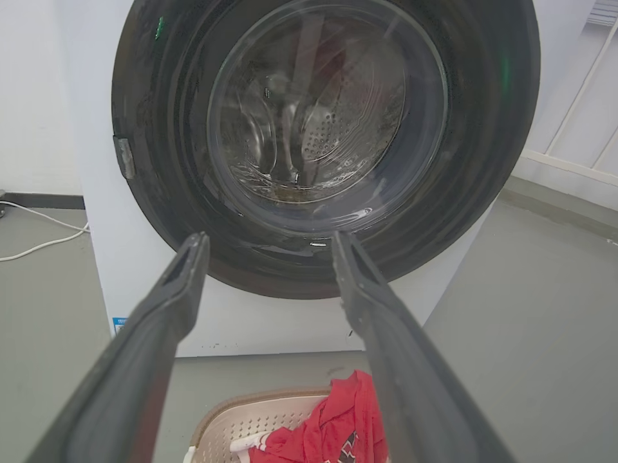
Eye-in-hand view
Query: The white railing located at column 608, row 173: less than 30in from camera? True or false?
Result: False.
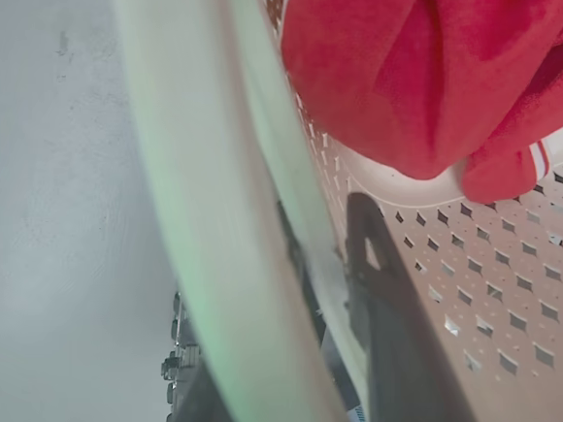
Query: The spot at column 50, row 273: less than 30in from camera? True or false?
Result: True.
